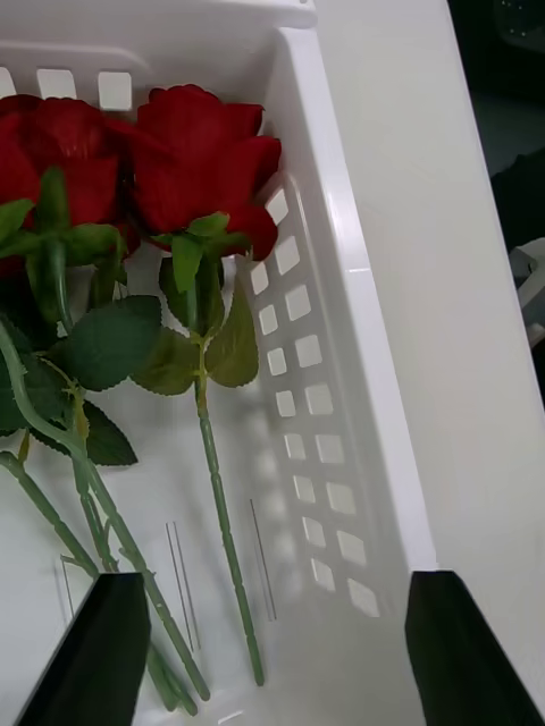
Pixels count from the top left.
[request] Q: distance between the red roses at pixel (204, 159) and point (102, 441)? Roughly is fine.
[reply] approximately 14 cm
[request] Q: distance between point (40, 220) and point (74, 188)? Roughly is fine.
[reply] approximately 2 cm
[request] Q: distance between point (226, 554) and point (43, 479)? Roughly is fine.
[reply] approximately 11 cm
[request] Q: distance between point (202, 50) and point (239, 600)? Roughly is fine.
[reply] approximately 28 cm
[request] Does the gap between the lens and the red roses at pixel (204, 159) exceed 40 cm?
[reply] nope
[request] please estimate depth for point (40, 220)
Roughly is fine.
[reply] approximately 16 cm
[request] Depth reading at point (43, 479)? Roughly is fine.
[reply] approximately 23 cm
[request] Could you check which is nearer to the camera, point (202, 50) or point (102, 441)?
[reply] point (202, 50)
